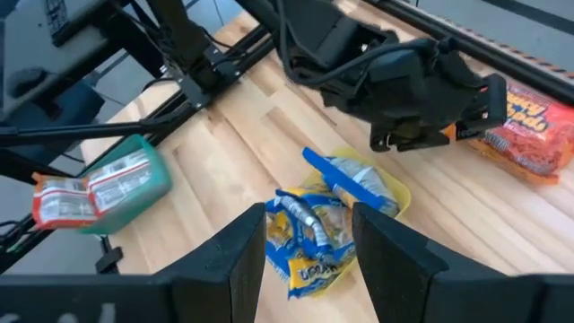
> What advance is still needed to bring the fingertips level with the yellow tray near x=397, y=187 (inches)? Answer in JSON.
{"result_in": 9.6}
